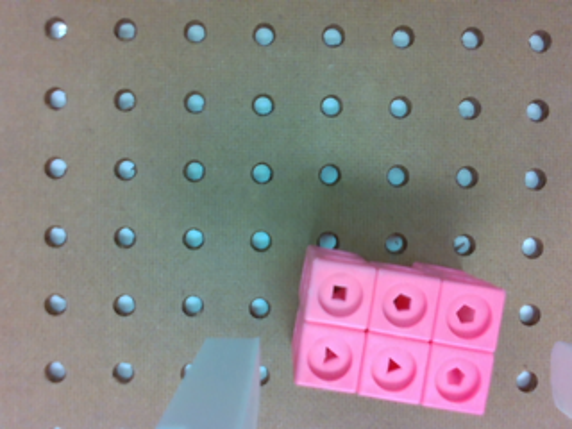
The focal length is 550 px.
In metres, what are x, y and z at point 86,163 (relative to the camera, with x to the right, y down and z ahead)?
(-0.071, -0.018, 0.196)

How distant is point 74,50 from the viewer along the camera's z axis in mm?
195

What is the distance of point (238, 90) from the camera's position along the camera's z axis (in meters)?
0.196

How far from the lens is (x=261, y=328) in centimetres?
19.9

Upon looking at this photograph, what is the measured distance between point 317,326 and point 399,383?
3.0 centimetres

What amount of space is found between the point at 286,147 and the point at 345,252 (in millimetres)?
43

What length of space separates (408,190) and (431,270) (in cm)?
3.2

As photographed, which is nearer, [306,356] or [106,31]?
[306,356]

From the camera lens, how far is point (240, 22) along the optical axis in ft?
0.640

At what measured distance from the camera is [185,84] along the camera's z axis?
195mm

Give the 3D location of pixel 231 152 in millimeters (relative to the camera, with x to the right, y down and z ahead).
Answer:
(-20, -22, 196)

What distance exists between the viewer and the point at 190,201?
197 mm

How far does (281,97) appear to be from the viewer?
0.643ft

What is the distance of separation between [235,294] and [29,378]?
0.079 meters

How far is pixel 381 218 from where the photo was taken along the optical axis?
0.198 metres

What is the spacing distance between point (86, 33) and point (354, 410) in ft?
0.542

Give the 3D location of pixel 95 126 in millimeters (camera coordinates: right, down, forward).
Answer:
(-68, -31, 195)

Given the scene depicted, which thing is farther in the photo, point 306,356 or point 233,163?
point 233,163

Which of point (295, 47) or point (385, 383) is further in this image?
point (295, 47)

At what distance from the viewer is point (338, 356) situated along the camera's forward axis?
0.532 feet
